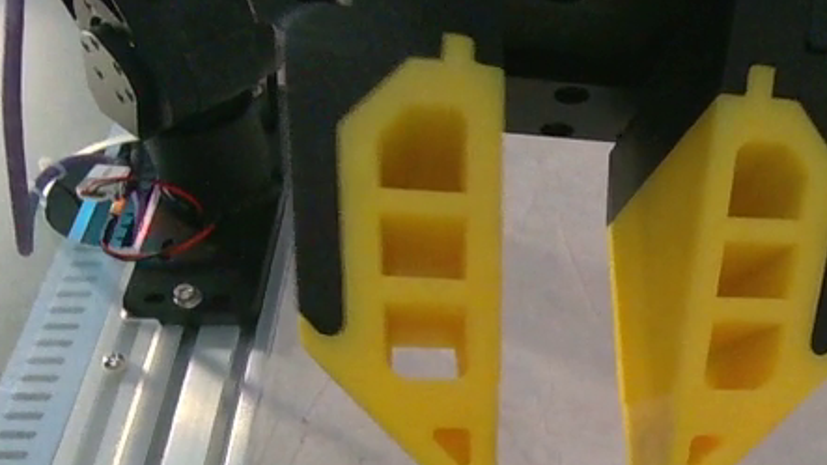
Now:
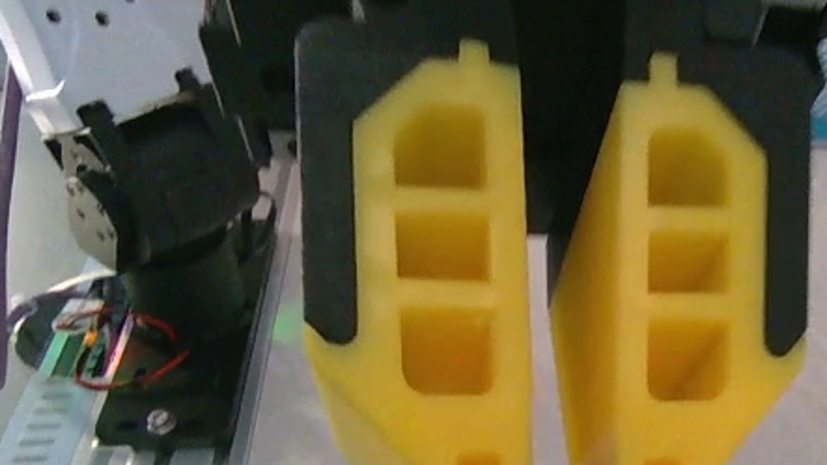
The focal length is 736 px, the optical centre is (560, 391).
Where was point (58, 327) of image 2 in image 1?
[83, 193]
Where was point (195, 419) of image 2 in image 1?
[221, 294]
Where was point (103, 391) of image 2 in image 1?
[131, 261]
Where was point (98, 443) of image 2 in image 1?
[126, 314]
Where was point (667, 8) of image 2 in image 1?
moved
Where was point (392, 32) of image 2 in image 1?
moved
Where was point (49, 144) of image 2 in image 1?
out of view
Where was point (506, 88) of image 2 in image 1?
moved
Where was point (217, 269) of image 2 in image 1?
[242, 138]
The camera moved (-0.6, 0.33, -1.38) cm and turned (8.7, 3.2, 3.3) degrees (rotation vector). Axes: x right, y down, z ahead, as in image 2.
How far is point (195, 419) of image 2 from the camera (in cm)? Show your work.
Match in image 1: (221, 294)
Lens distortion: small
With the camera's turn undone = (221, 294) rotated by (-8.7, -3.2, -3.3) degrees = (170, 426)
Disparity in x = 170 - 195 = -25 px
Pixels from centre = 170 - 560 = -390 px
Depth = (focal length * move right - pixels from centre * move ahead) / disparity = (736 * (-0.6) - (-390) * (-1.38)) / (-25) = (-441.6 - 538.2) / (-25) = -979.8 / (-25) = 39.2 cm
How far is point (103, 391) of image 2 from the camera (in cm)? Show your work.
Match in image 1: (131, 261)
Lens distortion: small
With the camera's turn undone = (131, 261) rotated by (-8.7, -3.2, -3.3) degrees = (76, 398)
Disparity in x = 76 - 103 = -27 px
Pixels from centre = 76 - 560 = -484 px
Depth = (focal length * move right - pixels from centre * move ahead) / disparity = (736 * (-0.6) - (-484) * (-1.38)) / (-27) = (-441.6 - 667.92) / (-27) = -1109.52 / (-27) = 41.1 cm
